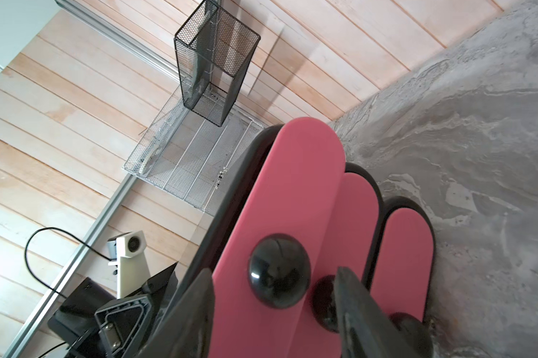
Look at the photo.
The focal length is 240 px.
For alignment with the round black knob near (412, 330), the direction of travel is right.
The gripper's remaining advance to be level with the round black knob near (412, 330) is 3.1cm.
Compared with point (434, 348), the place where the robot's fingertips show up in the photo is higher.
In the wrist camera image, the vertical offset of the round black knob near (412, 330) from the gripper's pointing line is 8.8cm down.
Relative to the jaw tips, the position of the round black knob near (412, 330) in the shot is lower.
